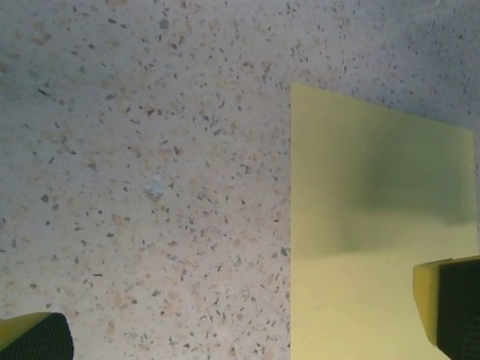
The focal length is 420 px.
What's the distance between the gripper's fingertips and the paper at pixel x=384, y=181 in centimetres? Answer in a sentence. -> The gap is 18.3 cm.
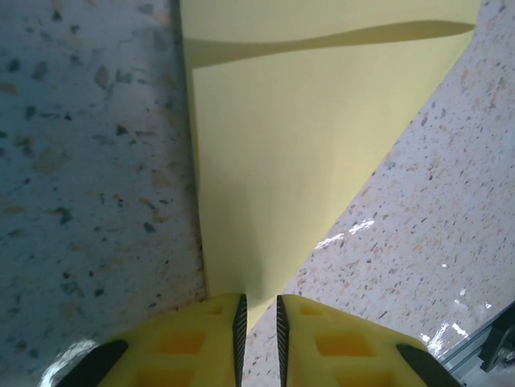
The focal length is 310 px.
What's the distance between the gripper's fingertips and the paper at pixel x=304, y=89 in centimetres? Answer in a sentence. -> The gap is 6.3 cm.
